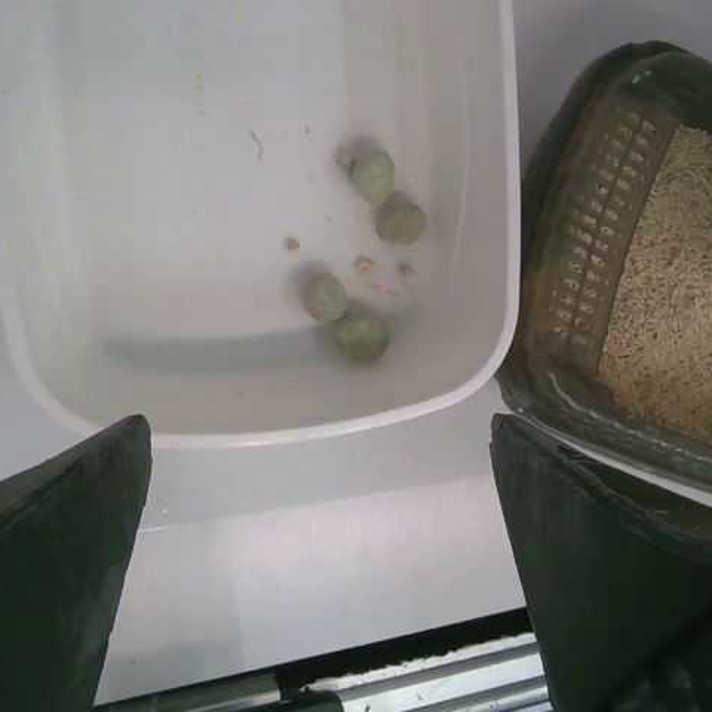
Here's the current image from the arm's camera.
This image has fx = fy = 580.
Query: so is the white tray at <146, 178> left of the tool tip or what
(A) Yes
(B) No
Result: (A) Yes
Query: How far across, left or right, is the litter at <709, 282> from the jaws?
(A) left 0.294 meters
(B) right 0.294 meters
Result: (B) right 0.294 meters
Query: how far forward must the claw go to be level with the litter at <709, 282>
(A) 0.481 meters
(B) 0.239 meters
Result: (B) 0.239 meters
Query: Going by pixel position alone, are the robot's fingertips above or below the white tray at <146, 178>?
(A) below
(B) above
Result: (A) below
